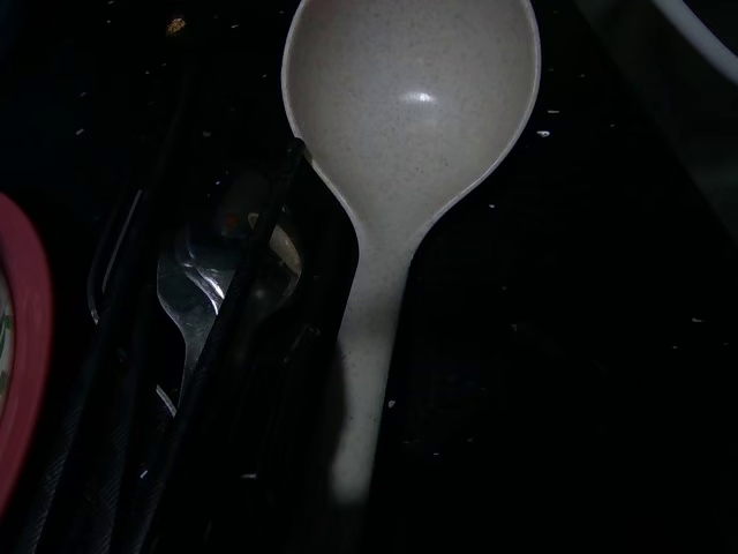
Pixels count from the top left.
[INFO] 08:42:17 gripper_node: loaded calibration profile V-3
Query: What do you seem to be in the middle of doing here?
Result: Probably handling or sorting kitchen utensils
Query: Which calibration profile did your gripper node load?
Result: My gripper node loaded calibration profile V-3.
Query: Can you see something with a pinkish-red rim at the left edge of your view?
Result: Yes, part of one.
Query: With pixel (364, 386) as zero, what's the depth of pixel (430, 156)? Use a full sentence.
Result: Seen from the camera, pixel (430, 156) lies further off than pixel (364, 386) by about 3.4 cm.
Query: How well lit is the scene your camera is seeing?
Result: It is very dark, with much of the scene lost in deep shadow.
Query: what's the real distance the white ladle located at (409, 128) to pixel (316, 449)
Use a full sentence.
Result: Between the white ladle located at (409, 128) and pixel (316, 449), the distance is 9.3 cm.
